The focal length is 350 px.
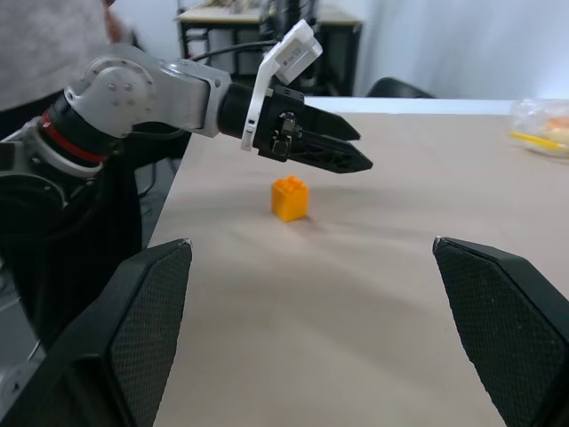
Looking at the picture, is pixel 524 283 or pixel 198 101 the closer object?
pixel 524 283

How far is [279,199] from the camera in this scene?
36.7 cm

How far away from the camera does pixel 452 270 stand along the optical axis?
3.59 inches

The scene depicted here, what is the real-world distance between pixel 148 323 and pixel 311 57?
26.1 cm

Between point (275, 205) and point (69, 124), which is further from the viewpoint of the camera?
point (275, 205)

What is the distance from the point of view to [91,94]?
266 millimetres

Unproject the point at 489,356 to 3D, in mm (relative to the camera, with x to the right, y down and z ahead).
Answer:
(46, 31, 76)

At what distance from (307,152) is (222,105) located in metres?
0.08

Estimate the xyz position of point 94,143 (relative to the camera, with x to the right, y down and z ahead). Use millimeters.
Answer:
(-156, -59, 293)

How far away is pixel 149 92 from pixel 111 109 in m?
0.03

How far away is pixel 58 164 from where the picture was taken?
28.9 cm

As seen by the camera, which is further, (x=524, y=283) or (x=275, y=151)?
(x=275, y=151)

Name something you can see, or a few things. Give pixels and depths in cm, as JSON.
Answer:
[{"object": "orange-yellow cube", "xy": [291, 197], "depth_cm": 35.9}]

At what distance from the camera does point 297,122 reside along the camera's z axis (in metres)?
0.32

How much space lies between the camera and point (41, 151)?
0.932ft

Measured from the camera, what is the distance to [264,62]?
275mm

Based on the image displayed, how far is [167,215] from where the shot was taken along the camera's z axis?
0.38 metres

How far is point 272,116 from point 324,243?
0.426ft
